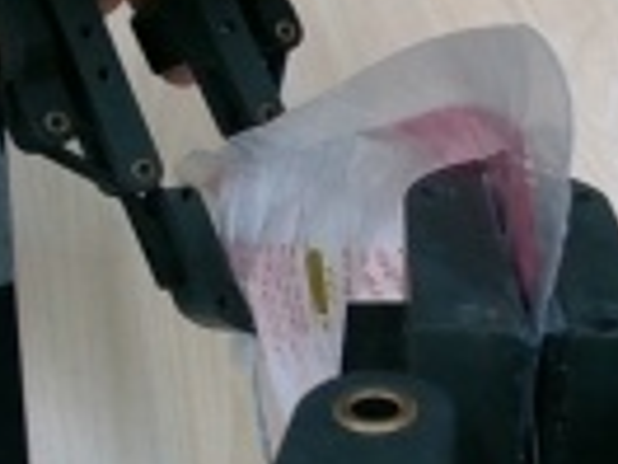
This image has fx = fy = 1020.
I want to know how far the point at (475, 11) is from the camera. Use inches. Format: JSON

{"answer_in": 17.5}

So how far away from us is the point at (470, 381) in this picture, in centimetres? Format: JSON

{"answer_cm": 8.2}

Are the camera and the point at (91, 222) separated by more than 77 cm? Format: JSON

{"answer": false}

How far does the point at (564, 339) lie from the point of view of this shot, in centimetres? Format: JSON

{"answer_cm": 8.0}

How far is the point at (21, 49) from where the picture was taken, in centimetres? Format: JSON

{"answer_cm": 22.6}

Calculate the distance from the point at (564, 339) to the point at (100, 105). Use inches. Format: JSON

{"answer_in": 6.5}

